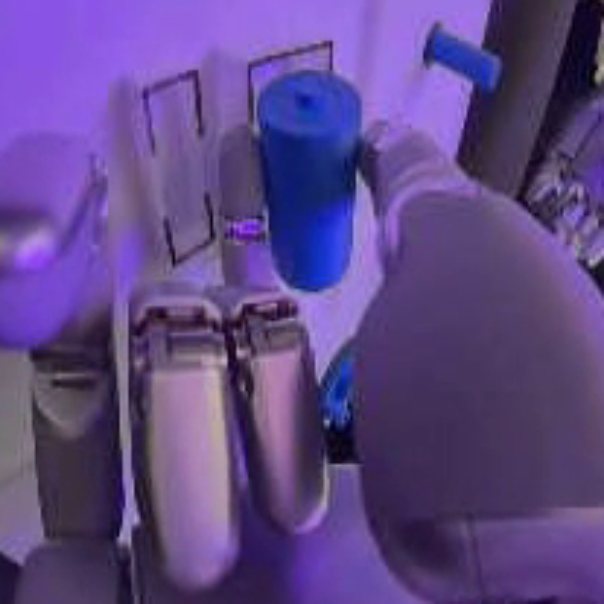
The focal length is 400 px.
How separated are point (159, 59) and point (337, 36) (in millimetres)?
83

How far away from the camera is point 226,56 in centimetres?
12.5

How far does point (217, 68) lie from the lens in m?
0.12

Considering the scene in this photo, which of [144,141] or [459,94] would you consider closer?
[144,141]

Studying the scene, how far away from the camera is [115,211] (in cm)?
12.4

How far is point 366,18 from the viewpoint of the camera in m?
0.16

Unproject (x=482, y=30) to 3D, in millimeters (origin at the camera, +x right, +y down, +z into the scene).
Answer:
(139, -166, 256)

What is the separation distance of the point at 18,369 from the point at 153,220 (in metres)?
0.07

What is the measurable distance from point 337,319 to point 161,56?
8.22 inches

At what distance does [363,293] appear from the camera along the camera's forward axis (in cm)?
30.4

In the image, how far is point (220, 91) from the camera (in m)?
0.13

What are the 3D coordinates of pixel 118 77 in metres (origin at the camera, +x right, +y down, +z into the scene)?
(-0.055, -0.052, 0.103)

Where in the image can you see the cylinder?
[304, 170]

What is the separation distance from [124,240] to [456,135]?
277 millimetres

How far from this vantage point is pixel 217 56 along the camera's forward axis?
4.86 inches

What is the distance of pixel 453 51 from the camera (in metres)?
0.19

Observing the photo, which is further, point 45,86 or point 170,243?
point 170,243

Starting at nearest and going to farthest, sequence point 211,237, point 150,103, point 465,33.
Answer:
1. point 150,103
2. point 211,237
3. point 465,33
